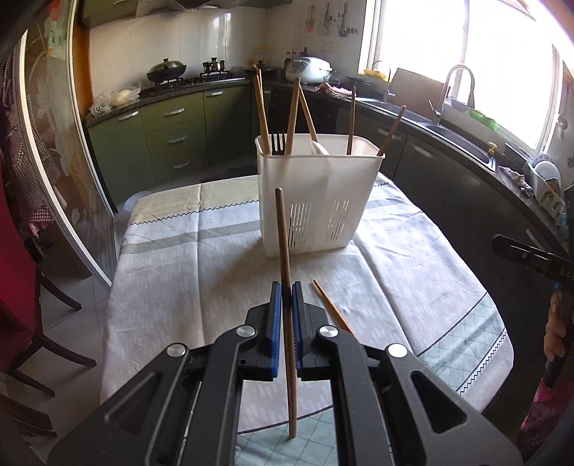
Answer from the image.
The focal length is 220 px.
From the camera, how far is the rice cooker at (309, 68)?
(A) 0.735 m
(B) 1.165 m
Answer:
(B)
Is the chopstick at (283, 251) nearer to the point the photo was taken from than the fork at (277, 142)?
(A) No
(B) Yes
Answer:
(B)
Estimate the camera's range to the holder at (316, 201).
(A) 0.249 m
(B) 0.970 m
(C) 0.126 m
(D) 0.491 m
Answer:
(A)
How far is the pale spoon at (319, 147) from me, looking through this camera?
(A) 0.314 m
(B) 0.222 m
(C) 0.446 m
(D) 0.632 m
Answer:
(B)
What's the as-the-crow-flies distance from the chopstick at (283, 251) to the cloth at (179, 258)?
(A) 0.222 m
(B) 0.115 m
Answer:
(A)
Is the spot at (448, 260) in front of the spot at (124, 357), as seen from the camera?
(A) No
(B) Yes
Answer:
(A)
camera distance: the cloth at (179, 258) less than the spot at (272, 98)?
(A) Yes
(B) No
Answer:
(A)
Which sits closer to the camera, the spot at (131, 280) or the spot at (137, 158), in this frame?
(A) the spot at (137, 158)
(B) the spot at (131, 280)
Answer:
(B)
